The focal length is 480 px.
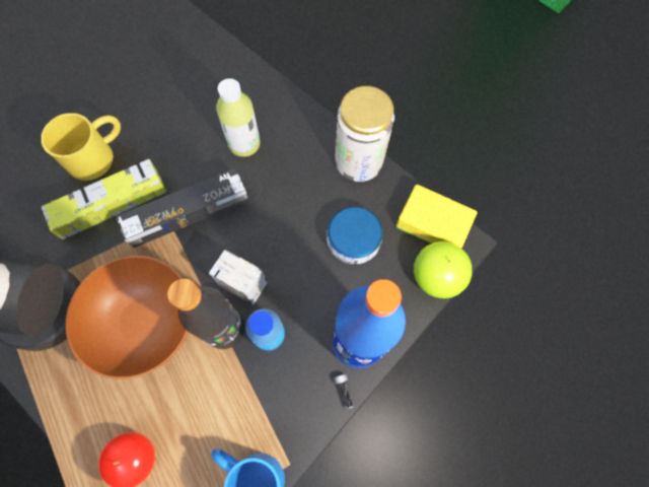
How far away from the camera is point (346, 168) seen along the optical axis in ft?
2.52

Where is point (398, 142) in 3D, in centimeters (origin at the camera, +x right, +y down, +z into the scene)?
(28.2, -38.7, 185.8)

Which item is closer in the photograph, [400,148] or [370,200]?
[370,200]

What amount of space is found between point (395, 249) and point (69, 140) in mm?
560

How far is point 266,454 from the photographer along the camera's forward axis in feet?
2.15

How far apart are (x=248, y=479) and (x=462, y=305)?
3.811ft

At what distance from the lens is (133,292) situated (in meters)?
0.73

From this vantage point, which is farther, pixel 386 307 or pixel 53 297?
pixel 53 297

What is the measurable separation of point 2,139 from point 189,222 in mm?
365

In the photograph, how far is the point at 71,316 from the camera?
26.24 inches

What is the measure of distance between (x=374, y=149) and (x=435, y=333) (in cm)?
106.0

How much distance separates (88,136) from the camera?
0.80 meters

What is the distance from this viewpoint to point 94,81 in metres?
0.86

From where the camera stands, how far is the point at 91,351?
67.2 centimetres

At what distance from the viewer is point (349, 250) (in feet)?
2.37

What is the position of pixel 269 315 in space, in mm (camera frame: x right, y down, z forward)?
(-71, 92, 626)

